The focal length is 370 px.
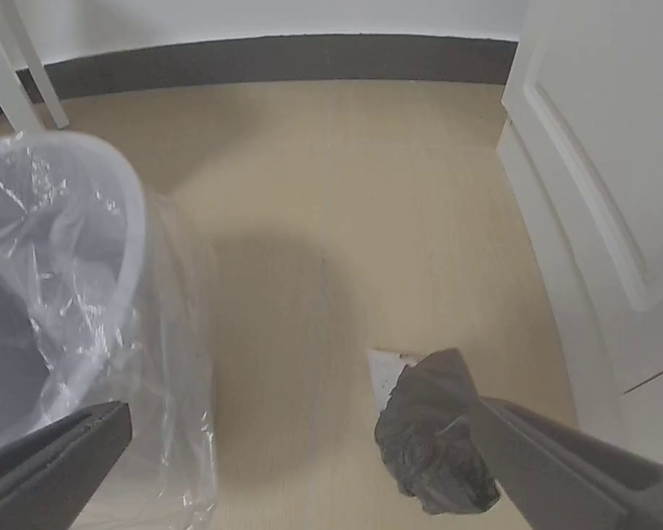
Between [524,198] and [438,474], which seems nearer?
[438,474]

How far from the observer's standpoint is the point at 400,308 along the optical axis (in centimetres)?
40.2

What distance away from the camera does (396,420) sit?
0.767 ft

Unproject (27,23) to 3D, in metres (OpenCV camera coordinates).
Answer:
(-0.613, -0.478, 0.509)

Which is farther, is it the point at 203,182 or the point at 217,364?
the point at 203,182

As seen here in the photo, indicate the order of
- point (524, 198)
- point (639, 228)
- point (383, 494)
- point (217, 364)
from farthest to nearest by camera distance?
1. point (524, 198)
2. point (217, 364)
3. point (383, 494)
4. point (639, 228)

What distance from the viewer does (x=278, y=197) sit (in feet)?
1.61

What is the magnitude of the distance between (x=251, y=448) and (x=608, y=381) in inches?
12.42

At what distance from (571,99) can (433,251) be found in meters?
0.22

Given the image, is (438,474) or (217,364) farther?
(217,364)

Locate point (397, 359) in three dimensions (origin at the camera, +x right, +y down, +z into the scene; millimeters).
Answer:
(58, 83, 327)

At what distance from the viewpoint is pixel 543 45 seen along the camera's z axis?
1.117 ft

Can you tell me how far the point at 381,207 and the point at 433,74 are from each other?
0.35m

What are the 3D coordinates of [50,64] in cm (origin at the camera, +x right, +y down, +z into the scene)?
(-59.6, -41.5, 58.8)

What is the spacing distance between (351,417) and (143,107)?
0.65m

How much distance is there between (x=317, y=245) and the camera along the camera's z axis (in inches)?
17.63

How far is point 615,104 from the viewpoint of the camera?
0.24m

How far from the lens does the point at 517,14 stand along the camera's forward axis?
0.53 meters

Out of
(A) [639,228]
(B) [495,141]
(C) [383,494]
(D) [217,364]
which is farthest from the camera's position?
(B) [495,141]

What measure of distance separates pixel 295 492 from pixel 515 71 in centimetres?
53.0

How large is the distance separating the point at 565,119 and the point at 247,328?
391 millimetres

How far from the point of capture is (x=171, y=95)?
64.4 centimetres

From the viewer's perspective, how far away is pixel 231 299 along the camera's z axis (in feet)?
1.34
